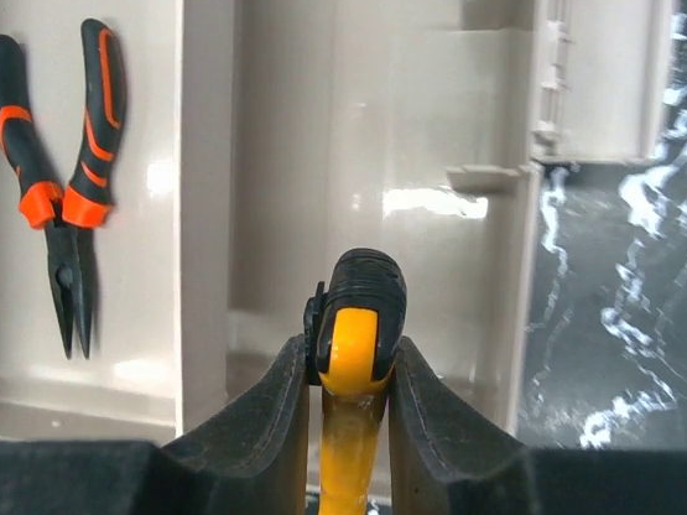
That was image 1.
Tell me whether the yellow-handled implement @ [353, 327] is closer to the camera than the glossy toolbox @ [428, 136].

yes

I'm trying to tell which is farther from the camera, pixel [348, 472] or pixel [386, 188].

pixel [386, 188]

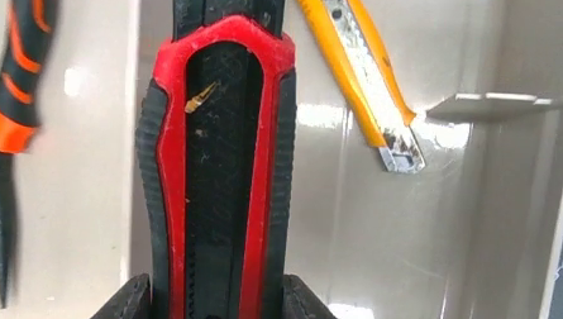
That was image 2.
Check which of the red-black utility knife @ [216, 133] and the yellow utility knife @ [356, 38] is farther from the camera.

yellow utility knife

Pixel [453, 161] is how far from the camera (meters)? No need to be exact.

0.31

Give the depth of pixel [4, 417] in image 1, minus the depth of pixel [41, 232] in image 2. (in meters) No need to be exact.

0.05

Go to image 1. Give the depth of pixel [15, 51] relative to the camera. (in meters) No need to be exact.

0.27

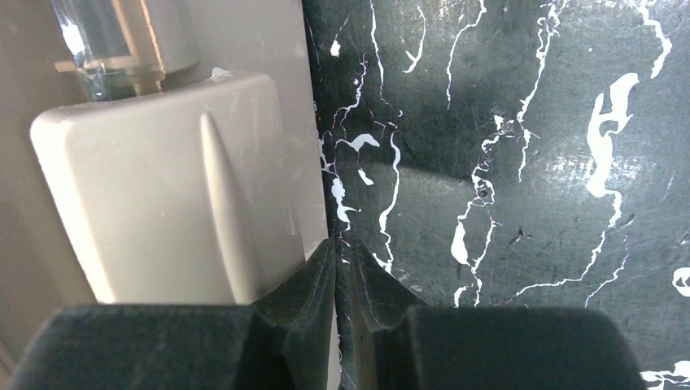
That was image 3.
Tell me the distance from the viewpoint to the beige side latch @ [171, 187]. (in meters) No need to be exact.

0.08

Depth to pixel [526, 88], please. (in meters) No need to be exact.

0.15

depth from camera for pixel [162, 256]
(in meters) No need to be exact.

0.08

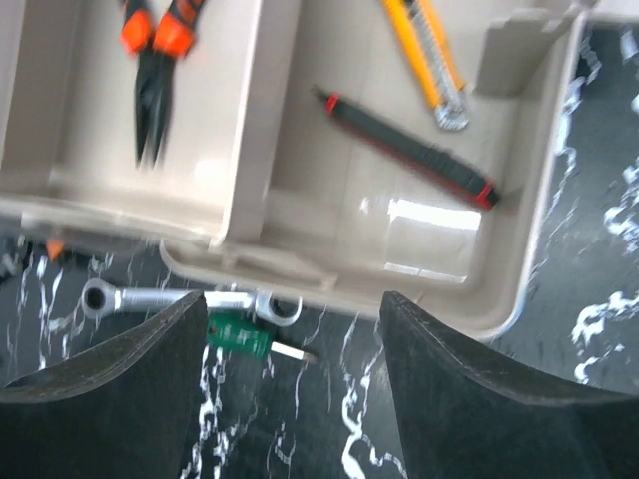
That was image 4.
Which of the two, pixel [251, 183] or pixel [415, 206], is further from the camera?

pixel [415, 206]

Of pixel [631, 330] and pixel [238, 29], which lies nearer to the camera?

pixel [238, 29]

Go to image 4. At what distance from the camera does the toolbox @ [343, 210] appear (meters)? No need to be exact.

0.35

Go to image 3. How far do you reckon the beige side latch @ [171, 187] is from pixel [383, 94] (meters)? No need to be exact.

0.12

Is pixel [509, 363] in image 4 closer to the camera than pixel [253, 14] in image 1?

yes

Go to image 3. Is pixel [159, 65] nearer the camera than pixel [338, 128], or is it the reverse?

pixel [159, 65]

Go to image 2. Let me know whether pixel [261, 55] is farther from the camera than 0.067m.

yes

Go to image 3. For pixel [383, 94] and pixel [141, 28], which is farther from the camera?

pixel [383, 94]

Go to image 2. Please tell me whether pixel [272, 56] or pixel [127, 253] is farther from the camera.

pixel [127, 253]

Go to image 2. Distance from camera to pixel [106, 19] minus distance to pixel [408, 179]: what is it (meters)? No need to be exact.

-0.11

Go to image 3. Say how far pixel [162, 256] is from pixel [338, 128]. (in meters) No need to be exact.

0.13

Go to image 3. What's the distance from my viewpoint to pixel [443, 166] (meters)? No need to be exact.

0.18

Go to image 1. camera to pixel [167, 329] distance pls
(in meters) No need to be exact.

0.26

